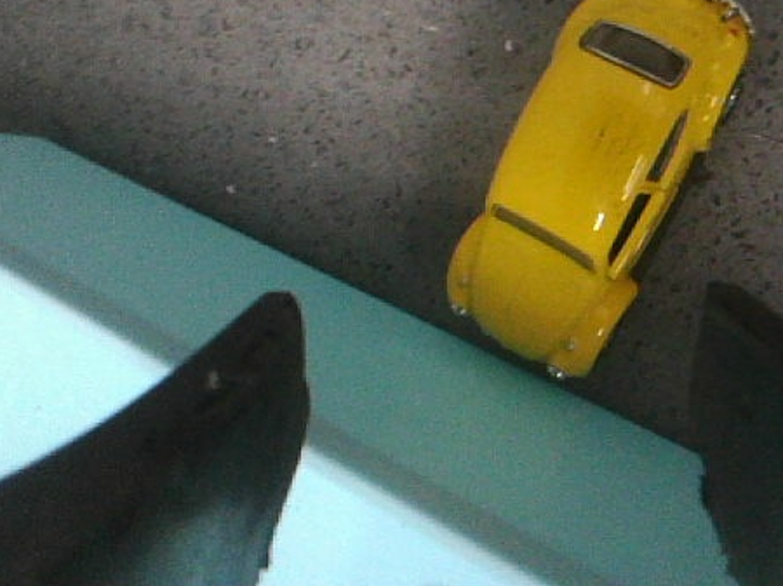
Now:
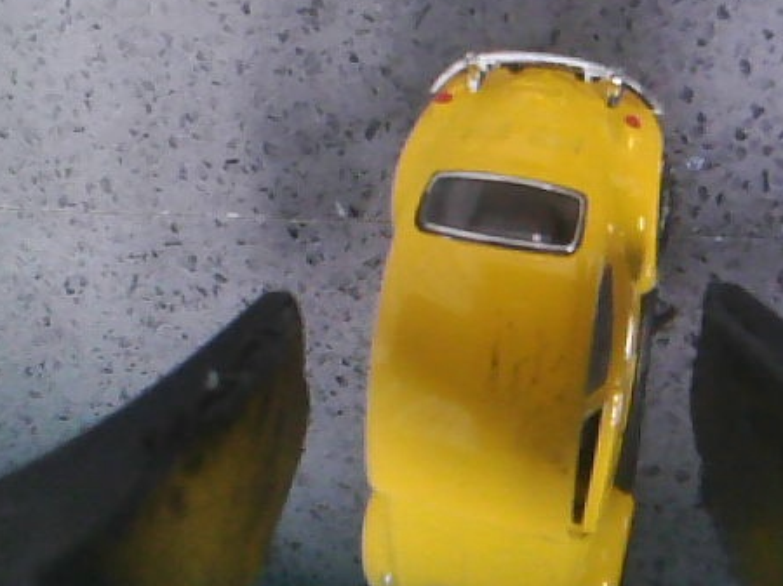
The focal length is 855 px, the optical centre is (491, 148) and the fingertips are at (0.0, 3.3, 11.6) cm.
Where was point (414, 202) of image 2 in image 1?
[581, 32]
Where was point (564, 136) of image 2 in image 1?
[689, 25]
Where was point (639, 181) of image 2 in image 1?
[723, 70]
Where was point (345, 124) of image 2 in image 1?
out of view
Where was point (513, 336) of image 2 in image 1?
[618, 122]
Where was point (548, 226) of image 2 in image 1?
[661, 69]
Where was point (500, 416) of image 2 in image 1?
[592, 166]
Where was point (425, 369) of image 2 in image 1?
[556, 126]
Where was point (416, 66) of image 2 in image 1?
out of view
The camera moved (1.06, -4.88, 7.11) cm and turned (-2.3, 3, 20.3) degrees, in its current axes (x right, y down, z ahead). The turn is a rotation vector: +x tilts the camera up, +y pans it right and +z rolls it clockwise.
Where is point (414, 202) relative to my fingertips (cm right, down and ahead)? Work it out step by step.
Match in image 1: (581, 32)
Lens distortion: small
Without the rotation = (581, 32) rotated by (2.3, -3, -20.3) degrees = (485, -18)
Parallax in y = -18 - 202 = -220 px
Pixels from centre = -18 - 148 = -166 px
Depth = (focal length * move down - pixels from centre * move ahead) / parallax = (855 * (-4.88) - (-166) * 7.11) / (-220) = (-4172.4 - (-1180.26)) / (-220) = -2992.14 / (-220) = 13.6 cm
Right of the camera = (x - centre x) * depth / focal length = (414 - 491) * 13.6 / 855 = -1.2 cm
Down from the camera = (y - centre y) * depth / focal length = (202 - 148) * 13.6 / 855 = 0.9 cm
Offset = (right, down, depth) - fingertips = (-1.2, 0.9, 13.6) - (0.0, 3.3, 11.6) = (-1.2, -2.4, 2.0) cm
Would the fingertips close on that exact spot? no
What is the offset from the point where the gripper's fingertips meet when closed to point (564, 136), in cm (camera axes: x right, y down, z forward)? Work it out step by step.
Match in image 1: (689, 25)
Lens distortion: small
Without the rotation = (689, 25) rotated by (2.3, -3, -20.3) degrees = (584, -62)
Parallax in y = -62 - 136 = -198 px
Pixels from centre = -62 - 148 = -210 px
Depth = (focal length * move down - pixels from centre * move ahead) / parallax = (855 * (-4.88) - (-210) * 7.11) / (-198) = (-4172.4 - (-1493.1)) / (-198) = -2679.3 / (-198) = 13.5 cm
Right of the camera = (x - centre x) * depth / focal length = (564 - 491) * 13.5 / 855 = 1.2 cm
Down from the camera = (y - centre y) * depth / focal length = (136 - 148) * 13.5 / 855 = -0.2 cm
Offset = (right, down, depth) - fingertips = (1.2, -0.2, 13.5) - (0.0, 3.3, 11.6) = (1.2, -3.5, 1.9) cm
Would the fingertips close on that exact spot? no
